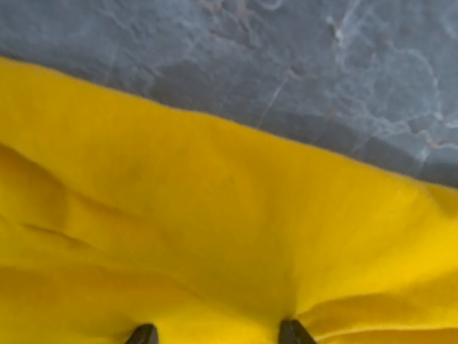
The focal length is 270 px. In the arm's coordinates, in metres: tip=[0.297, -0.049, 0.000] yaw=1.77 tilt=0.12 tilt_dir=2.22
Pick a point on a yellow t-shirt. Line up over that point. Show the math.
Yellow t-shirt: at (50, 211)
Spot straight below the gripper: (218, 330)
Gap right in the picture ≈ -0.044 m
Gap up in the picture ≈ 0.049 m
Picture right, in the arm's axes = (cos(yaw), sin(yaw)) = (cos(1.77), sin(1.77)) = (-0.198, 0.980)
Picture up, in the arm's axes = (-sin(yaw), cos(yaw)) = (-0.980, -0.198)
Move = gap right · picture right + gap up · picture up = -0.044 · (-0.198, 0.980) + 0.049 · (-0.980, -0.198) = (-0.039, -0.053) m
New position = tip + move = (0.297, -0.049) + (-0.039, -0.053) = (0.258, -0.102) m
Distance to move = √((-0.039)² + (-0.053)²) = 0.066 m
Lined up before moving (within 0.02 m)? 0.066 ≥ 0.02, so no
